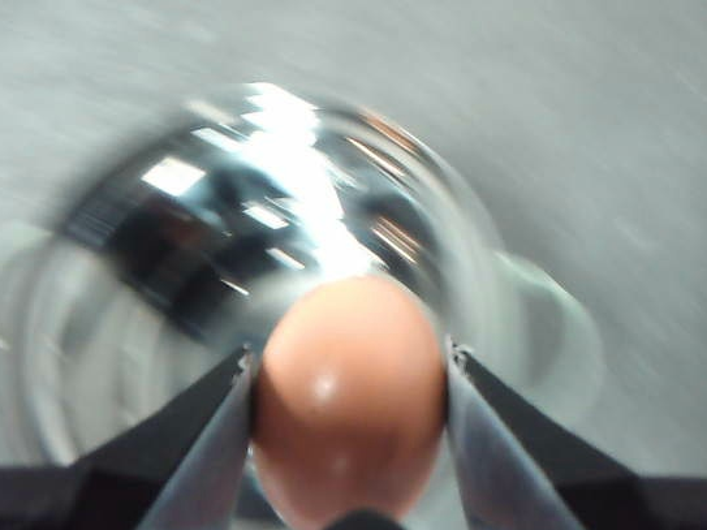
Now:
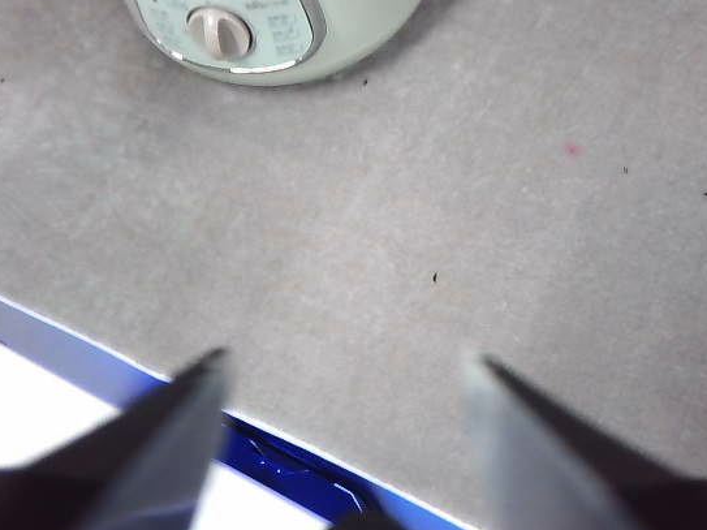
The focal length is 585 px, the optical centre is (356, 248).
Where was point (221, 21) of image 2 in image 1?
out of view
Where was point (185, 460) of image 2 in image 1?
on the gripper
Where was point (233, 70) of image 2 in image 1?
out of view
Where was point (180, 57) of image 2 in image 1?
out of view
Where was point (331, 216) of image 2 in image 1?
out of view
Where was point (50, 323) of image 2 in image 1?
out of view
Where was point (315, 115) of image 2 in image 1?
out of view
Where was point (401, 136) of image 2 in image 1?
out of view
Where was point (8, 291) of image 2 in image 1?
out of view
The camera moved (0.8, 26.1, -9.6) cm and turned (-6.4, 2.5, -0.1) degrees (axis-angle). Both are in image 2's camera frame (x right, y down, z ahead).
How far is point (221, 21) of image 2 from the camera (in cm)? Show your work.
In image 1: out of view, so can't triangulate
Depth by eye: about 35.4 cm
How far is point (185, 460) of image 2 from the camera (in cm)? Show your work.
In image 1: it moves with the camera, so can't triangulate
Depth by eye: about 10.1 cm
